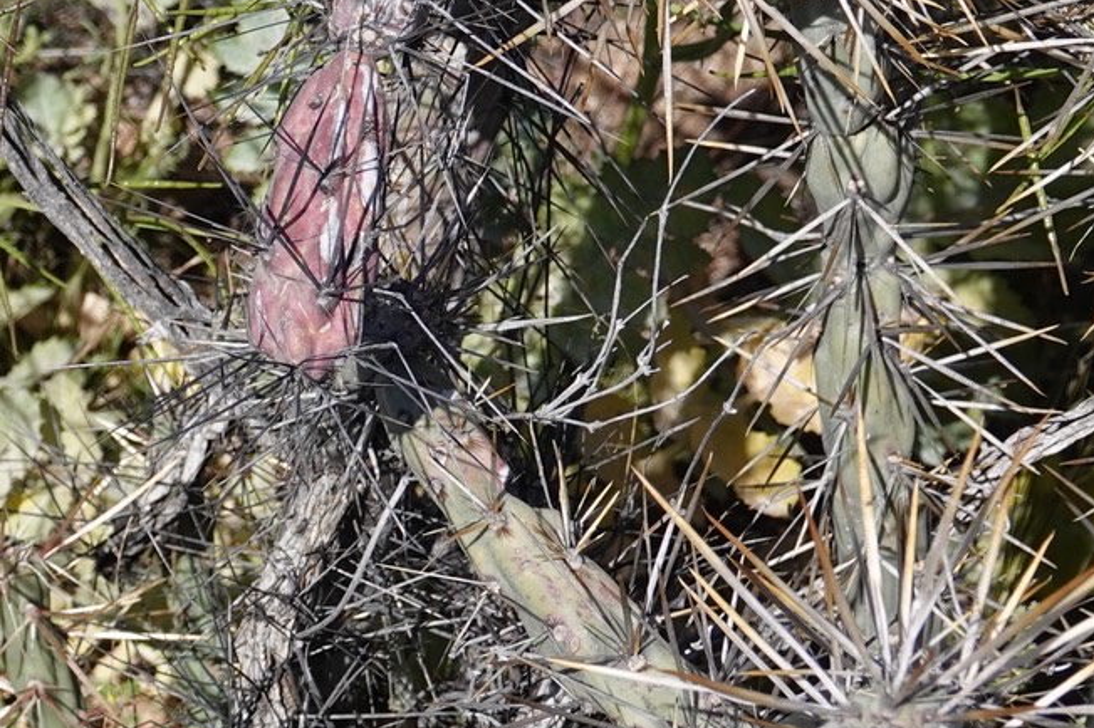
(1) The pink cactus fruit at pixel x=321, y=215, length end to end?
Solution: I'd put the pink cactus fruit at pixel x=321, y=215 at 58 millimetres.
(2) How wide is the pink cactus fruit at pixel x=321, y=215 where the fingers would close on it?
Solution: 20 millimetres or so.
